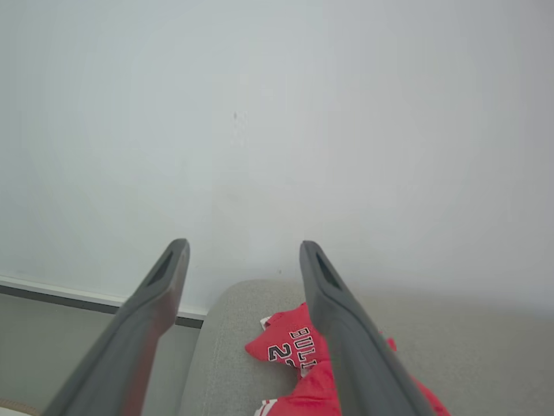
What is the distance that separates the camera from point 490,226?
60.4 cm

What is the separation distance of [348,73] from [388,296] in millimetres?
517

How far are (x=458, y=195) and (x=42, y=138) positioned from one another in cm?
81.5

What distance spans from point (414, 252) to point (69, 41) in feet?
2.517

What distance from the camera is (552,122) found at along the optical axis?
504 mm

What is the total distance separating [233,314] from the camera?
0.446 metres

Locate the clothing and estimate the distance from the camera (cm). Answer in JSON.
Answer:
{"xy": [288, 347], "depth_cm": 32.5}

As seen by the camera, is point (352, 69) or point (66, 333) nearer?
point (352, 69)

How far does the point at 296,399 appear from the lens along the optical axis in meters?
0.256

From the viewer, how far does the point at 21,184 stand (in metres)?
0.546

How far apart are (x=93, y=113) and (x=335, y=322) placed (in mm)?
578

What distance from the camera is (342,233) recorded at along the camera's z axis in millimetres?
618

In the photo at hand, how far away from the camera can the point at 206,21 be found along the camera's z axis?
0.430m

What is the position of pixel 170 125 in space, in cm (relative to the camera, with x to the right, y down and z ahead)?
(-19.5, -14.9, 50.2)

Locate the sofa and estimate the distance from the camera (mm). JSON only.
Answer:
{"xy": [485, 347], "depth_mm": 460}

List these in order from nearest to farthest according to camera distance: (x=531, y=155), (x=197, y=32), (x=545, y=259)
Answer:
1. (x=197, y=32)
2. (x=531, y=155)
3. (x=545, y=259)

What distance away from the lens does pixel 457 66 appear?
0.464 meters

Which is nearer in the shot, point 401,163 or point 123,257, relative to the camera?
point 401,163

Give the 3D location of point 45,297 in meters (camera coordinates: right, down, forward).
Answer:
(-0.662, 0.253, 0.706)
